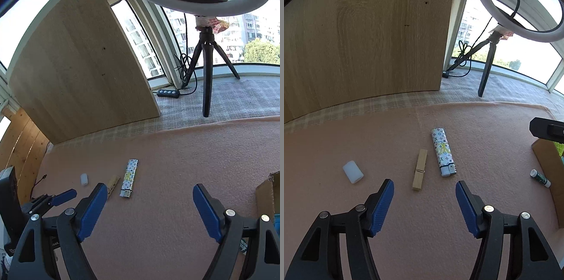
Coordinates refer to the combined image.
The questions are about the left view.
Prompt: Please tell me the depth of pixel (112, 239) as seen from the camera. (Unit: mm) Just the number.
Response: 203

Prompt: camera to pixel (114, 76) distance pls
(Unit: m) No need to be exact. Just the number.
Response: 0.27

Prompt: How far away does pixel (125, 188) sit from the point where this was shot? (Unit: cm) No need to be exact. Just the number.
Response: 25

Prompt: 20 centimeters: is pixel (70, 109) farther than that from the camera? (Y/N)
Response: Y.

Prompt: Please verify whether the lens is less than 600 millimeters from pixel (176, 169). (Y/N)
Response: Y.

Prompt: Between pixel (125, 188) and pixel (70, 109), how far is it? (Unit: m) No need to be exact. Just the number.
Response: 0.30

